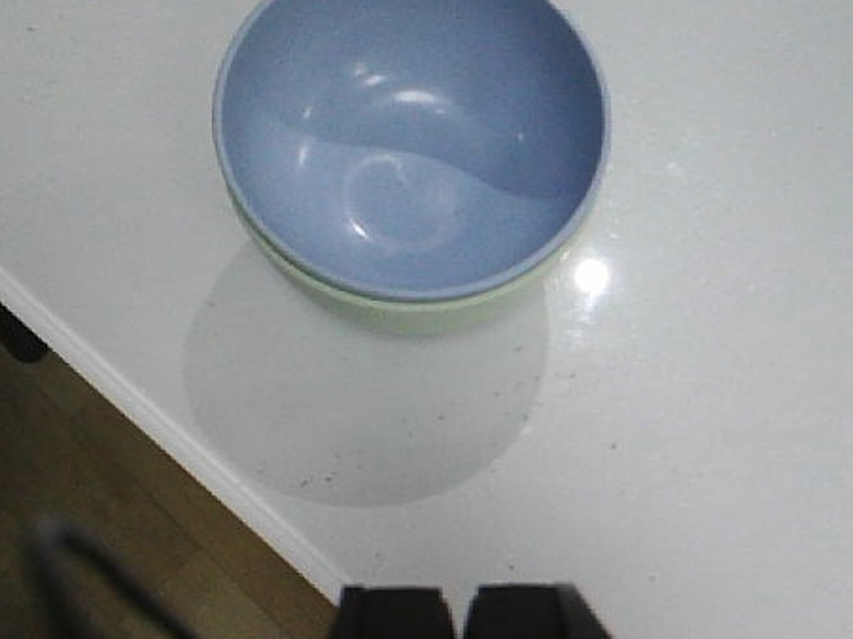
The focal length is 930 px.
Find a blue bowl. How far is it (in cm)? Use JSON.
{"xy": [413, 120], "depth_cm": 37.7}
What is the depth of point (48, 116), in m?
0.41
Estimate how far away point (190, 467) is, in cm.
34.7
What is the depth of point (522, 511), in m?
0.34
